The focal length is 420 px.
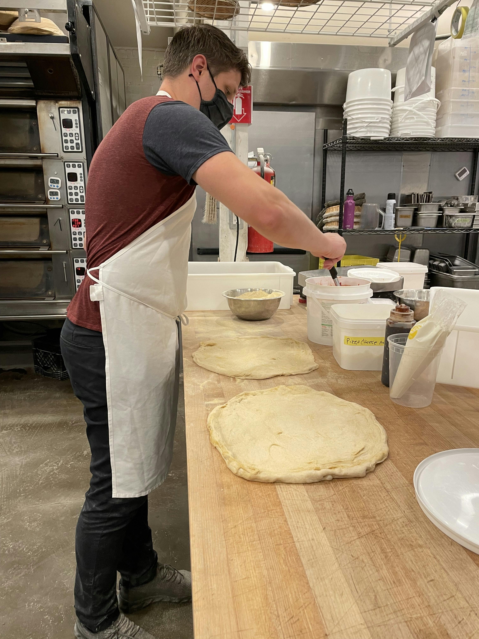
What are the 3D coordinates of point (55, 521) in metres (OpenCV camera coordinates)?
(-0.80, 0.88, 1.83)

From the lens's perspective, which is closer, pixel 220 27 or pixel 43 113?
pixel 220 27

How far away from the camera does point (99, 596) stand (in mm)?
1146

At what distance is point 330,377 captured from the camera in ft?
4.00

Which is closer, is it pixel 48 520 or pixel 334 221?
pixel 48 520

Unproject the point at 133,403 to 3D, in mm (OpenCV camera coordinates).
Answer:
(-273, 216, 1084)

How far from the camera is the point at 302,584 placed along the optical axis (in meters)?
0.54

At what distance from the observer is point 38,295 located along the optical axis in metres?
3.09

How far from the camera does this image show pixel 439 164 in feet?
12.8

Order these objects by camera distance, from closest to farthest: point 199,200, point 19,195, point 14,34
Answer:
1. point 14,34
2. point 19,195
3. point 199,200

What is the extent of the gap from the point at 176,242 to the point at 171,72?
18.5 inches

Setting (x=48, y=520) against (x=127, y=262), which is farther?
(x=48, y=520)

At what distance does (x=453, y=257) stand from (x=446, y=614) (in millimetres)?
3310

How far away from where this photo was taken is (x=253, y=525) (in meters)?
0.64

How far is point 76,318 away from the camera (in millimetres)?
1104

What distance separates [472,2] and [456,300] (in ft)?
2.85

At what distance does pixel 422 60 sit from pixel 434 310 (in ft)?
3.03

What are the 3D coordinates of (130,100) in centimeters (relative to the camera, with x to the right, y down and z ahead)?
(-102, -207, 398)

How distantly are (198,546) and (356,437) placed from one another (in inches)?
15.8

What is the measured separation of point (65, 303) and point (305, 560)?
2.87 metres

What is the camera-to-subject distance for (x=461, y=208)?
11.1 ft

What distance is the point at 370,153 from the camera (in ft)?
12.5

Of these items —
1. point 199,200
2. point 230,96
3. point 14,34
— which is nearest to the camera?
point 230,96
